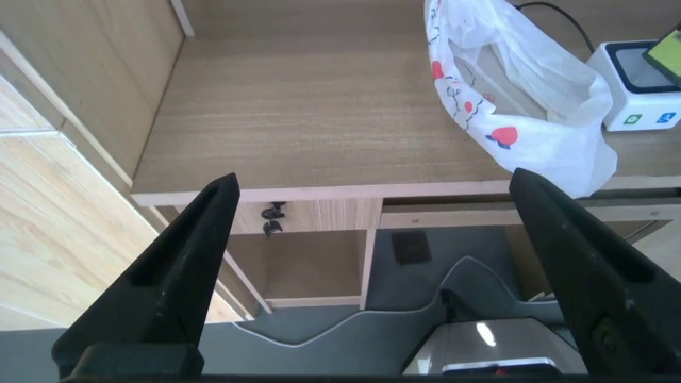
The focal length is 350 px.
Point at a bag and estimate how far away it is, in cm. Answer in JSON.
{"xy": [526, 97], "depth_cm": 51.8}
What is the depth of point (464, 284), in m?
1.09
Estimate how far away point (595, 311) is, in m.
0.09
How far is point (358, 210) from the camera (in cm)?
51.1
